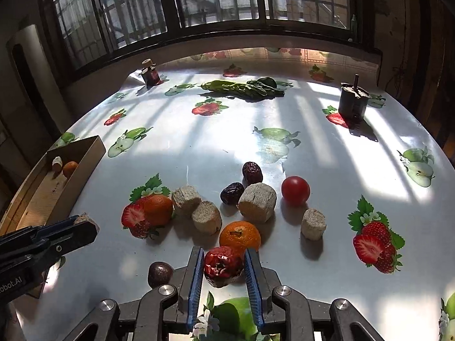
[request] gripper aperture needed for the red tomato? Use a full sentence.
[reply] In reality, the red tomato is 31 millimeters wide.
[request] What is the distance between the camera and the wrinkly red date? Use a full sentence.
[reply] The wrinkly red date sits 107 millimeters from the camera.
